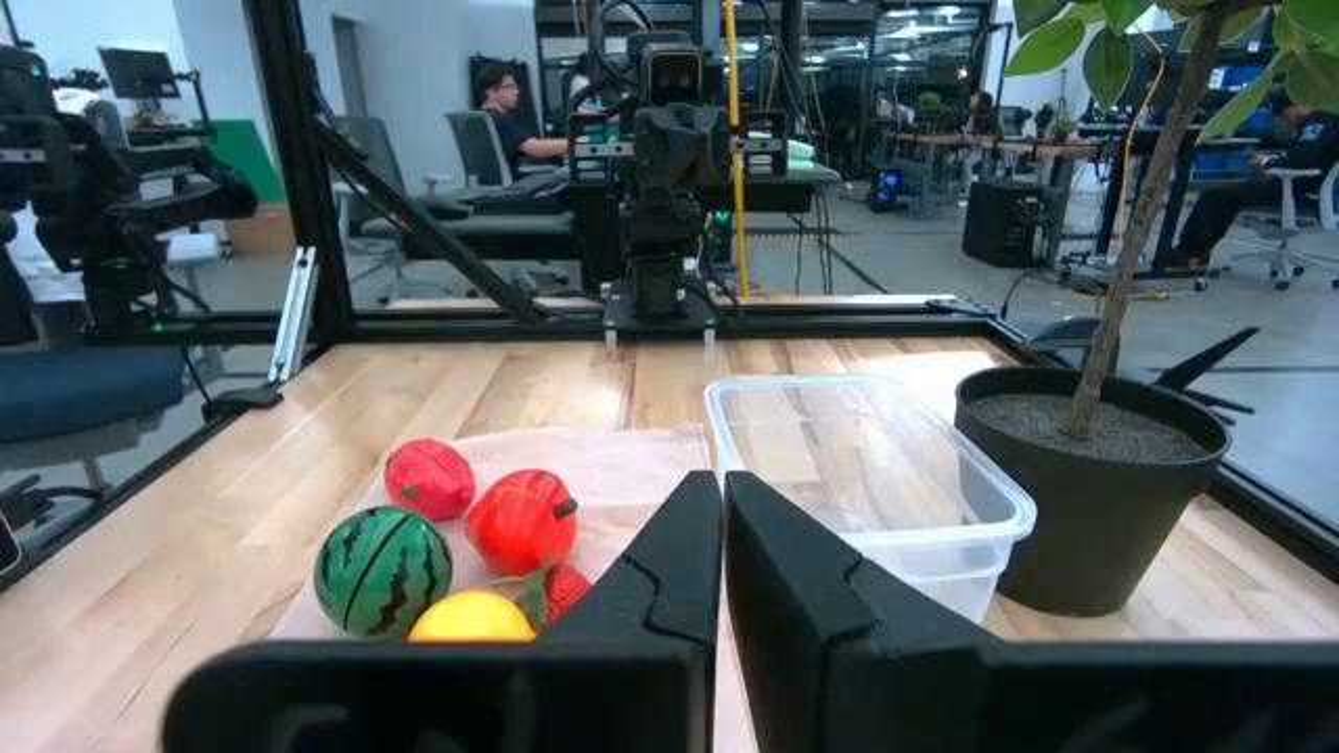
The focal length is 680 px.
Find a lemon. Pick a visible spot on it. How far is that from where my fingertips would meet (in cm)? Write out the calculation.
Where the fingertips would meet: at (730, 497), depth ≈ 10.9 cm
Lemon: at (475, 615), depth ≈ 28.5 cm
Forward = object depth - fingertip depth = 28.5 - 10.9 = 17.6 cm
Right of the fingertips ≈ -9.0 cm
Down from the fingertips ≈ 8.0 cm
Distance = √(forward² + right² + down²) = √(17.6² + (-9.0)² + 8.0²) = 21.3 cm
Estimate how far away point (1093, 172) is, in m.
4.75
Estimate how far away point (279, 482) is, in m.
0.48
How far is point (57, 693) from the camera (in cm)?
30.6
